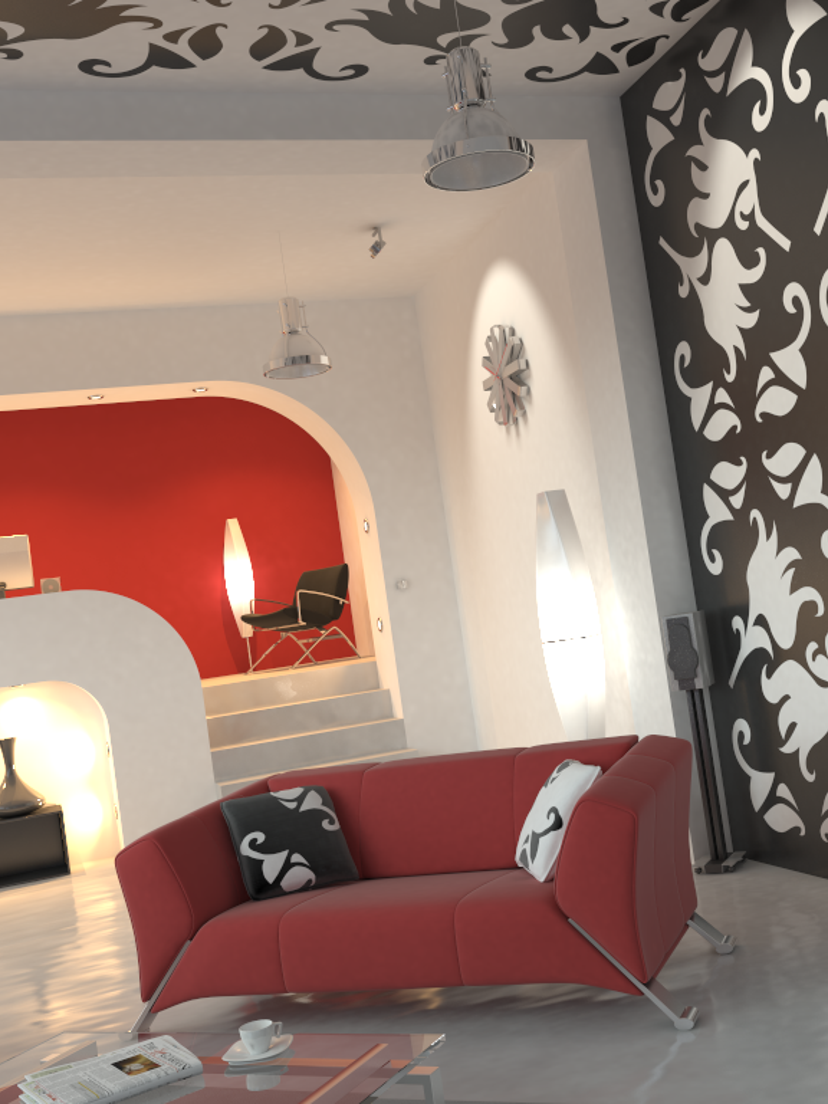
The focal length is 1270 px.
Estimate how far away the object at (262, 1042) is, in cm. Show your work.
Opposite edges: (223, 1055), (292, 1039)
Real span ~ 16.7 cm
Apparent span = sqrt((292 - 223)**2 + (1055 - 1039)**2) = 71 px
Depth = focal length * real span / apparent span = 1270 * 16.7 / 71 = 298.7 cm
